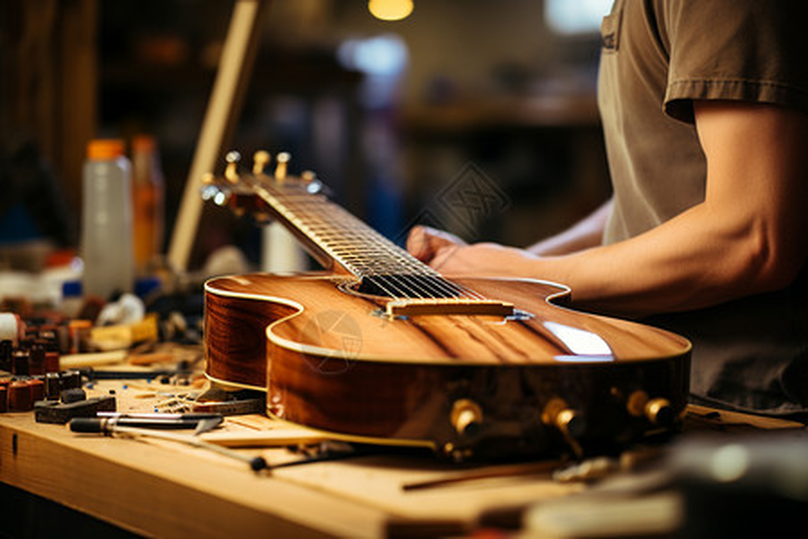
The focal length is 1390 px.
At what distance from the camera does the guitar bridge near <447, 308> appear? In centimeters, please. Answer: 144.6
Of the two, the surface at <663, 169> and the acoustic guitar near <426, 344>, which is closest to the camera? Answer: acoustic guitar near <426, 344>
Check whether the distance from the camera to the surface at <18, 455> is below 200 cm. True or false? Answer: True
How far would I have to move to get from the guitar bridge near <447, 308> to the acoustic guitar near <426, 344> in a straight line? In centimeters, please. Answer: 12.7
